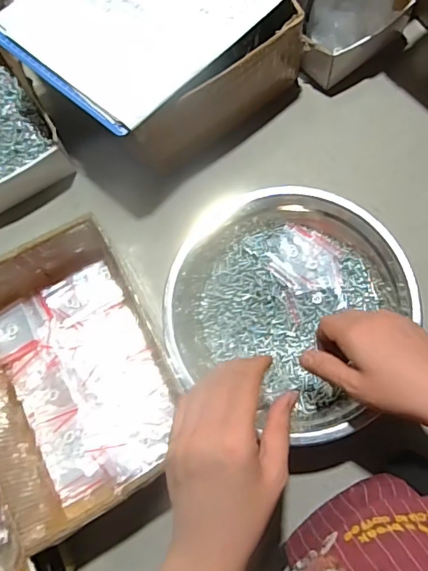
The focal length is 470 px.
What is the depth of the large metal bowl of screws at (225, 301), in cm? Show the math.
Edges: (206, 212), (421, 324)
True size ~ 25.5 cm
Size in pixels = sqrt((421 - 206)**2 + (324 - 212)**2) = 242 px
Distance = focal length * true size / size in pixels = 470 * 25.5 / 242 = 49.5 cm
